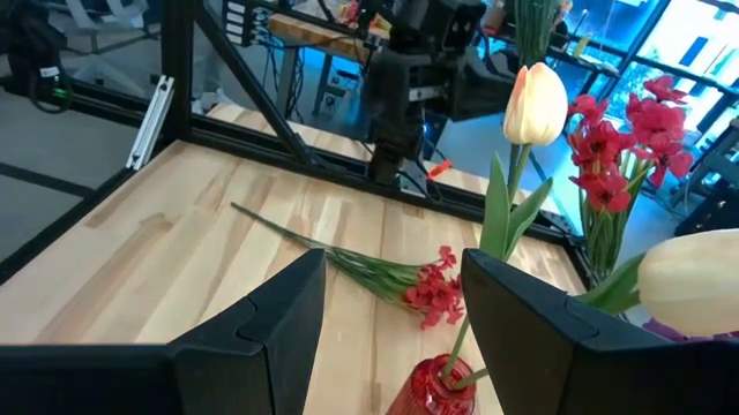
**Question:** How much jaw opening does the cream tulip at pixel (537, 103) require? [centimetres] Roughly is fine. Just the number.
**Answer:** 3

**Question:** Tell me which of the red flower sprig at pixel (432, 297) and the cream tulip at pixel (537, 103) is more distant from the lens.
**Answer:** red flower sprig

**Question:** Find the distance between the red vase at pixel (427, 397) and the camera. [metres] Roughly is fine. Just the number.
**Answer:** 0.27

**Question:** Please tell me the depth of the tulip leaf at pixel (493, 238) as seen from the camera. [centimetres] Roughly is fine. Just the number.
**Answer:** 24

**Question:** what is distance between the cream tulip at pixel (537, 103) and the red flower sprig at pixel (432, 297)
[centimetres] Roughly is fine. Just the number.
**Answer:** 30

